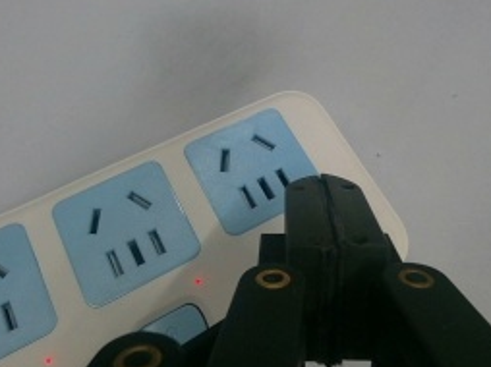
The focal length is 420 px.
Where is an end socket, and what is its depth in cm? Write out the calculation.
Pixel: (250, 170)
Endpoints: (206, 192), (301, 145)
Span in pixels = sqrt((301 - 206)^2 + (192 - 145)^2) = 106 px
True span ≈ 3.4 cm
Depth = focal length * true span / span in pixels = 420 * 3.4 / 106 = 13.5 cm
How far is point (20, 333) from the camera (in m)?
0.108
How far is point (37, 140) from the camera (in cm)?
16.2
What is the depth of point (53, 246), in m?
0.117
